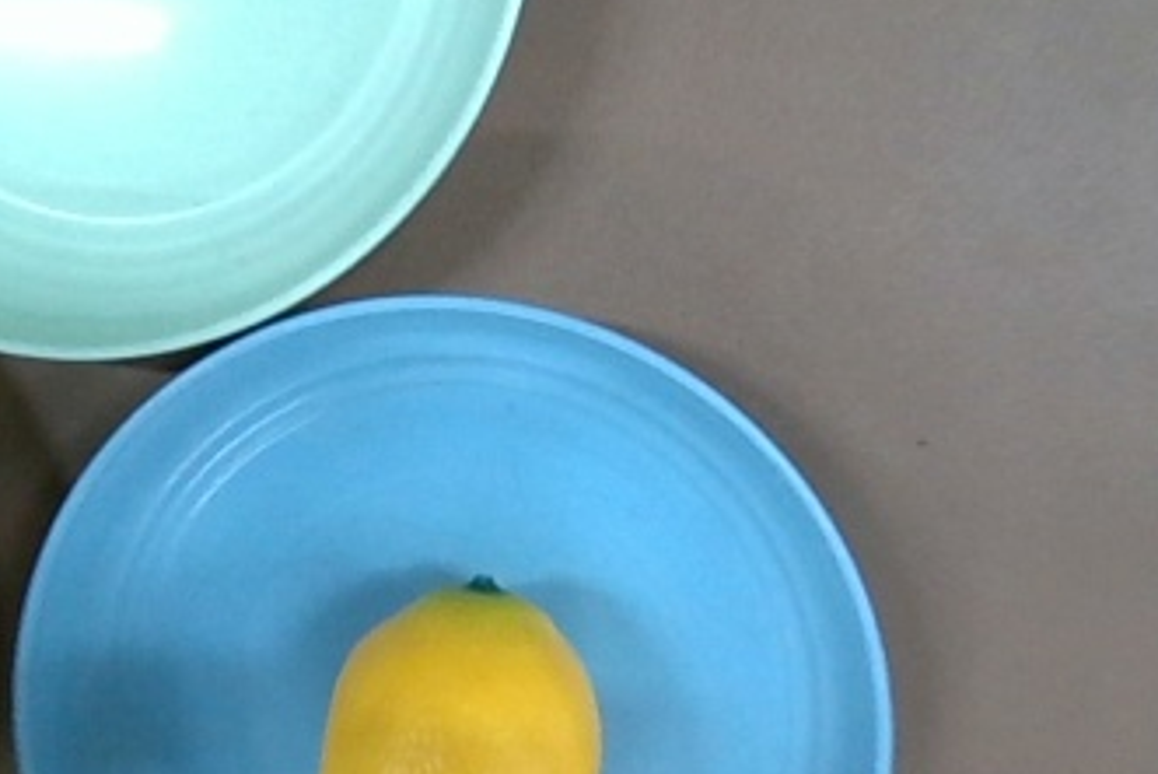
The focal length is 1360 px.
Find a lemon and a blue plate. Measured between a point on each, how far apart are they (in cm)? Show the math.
Lemon: pixel (463, 719), depth ≈ 27.0 cm
Blue plate: pixel (365, 457), depth ≈ 30.8 cm
Offset in the image plane ≈ 6.1 cm
Depth offset = 30.8 − 27.0 = 3.8 cm
Straight-line distance = √(offset in the image plane² + depth offset²) = √(6.1² + 3.8²) = 7.2 cm
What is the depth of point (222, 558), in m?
0.316
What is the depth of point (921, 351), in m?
0.307
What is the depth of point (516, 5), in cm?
26.9
